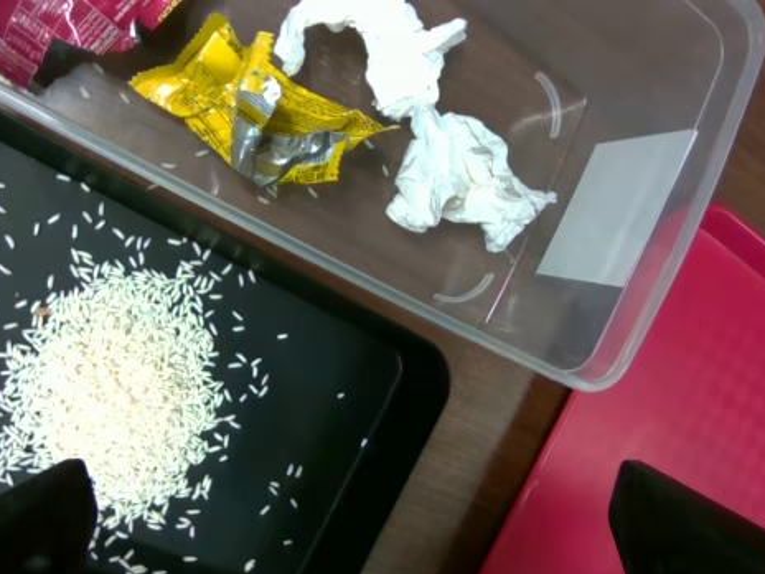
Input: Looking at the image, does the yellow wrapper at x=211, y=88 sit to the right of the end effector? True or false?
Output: False.
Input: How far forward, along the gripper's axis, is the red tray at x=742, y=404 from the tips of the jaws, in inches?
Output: 9 inches.
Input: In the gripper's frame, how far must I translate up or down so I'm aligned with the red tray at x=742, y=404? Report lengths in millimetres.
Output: Down 161 millimetres.
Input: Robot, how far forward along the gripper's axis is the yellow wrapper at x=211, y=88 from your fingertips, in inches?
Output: 8 inches.
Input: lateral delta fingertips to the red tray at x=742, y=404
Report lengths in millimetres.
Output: Right 273 millimetres.
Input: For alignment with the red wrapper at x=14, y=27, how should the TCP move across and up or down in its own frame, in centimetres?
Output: Left 14 centimetres and up 8 centimetres.
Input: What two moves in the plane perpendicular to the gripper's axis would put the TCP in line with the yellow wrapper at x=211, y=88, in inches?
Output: Left 3 inches and up 2 inches.
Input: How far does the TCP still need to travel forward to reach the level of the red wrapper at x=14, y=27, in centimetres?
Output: 17 centimetres.
